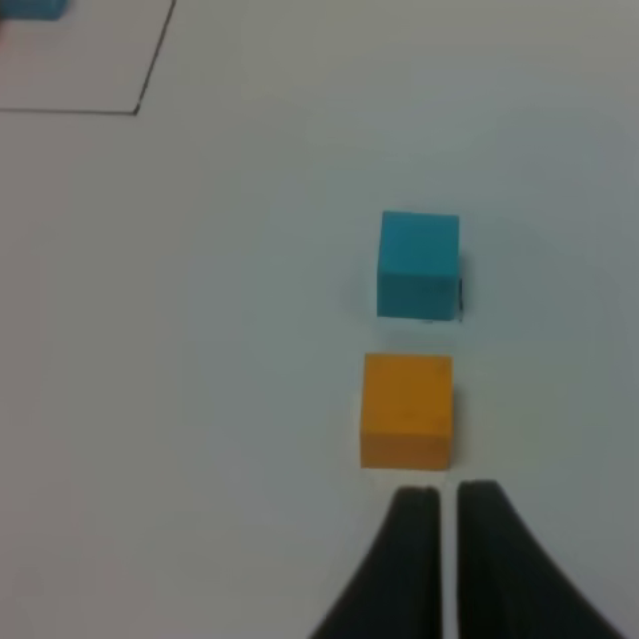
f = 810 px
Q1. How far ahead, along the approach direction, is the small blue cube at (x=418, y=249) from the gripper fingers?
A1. around 29.3 cm

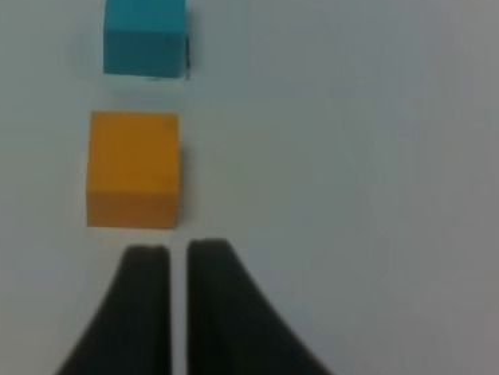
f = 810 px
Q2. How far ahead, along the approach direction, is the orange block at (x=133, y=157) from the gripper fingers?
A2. around 21.9 cm

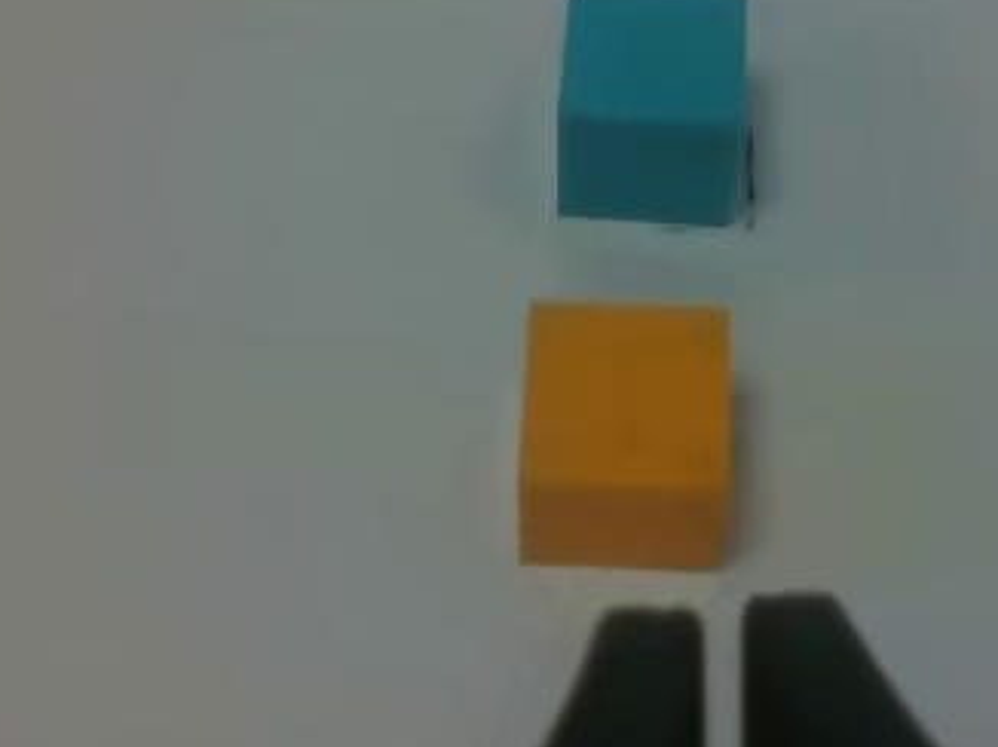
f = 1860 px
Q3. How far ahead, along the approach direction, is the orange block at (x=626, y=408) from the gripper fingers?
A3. around 21.9 cm

